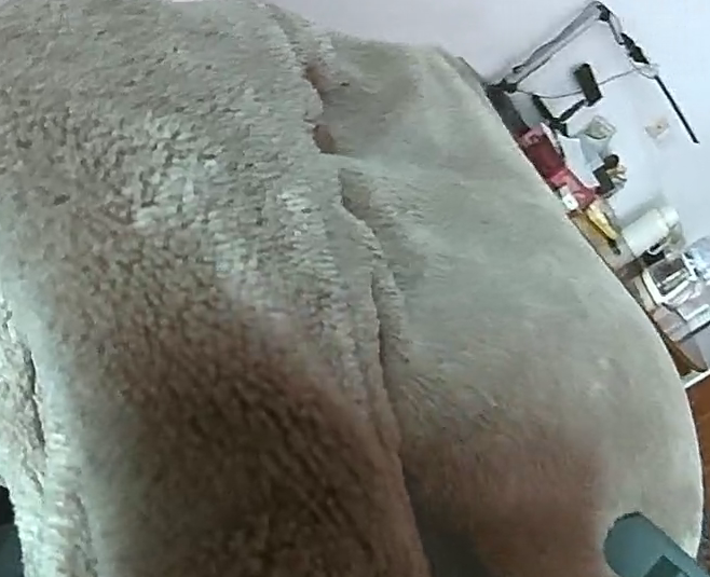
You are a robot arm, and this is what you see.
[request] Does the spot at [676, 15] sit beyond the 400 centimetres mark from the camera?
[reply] no
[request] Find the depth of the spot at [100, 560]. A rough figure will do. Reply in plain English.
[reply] The estimated depth of the spot at [100, 560] from the camera is 7 centimetres.
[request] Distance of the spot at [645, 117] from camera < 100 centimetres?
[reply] no
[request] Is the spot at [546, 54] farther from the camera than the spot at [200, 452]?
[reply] yes
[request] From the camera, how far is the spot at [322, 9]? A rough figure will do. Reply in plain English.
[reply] The spot at [322, 9] lies at roughly 166 centimetres from the camera.
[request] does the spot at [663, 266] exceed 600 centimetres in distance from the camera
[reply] no
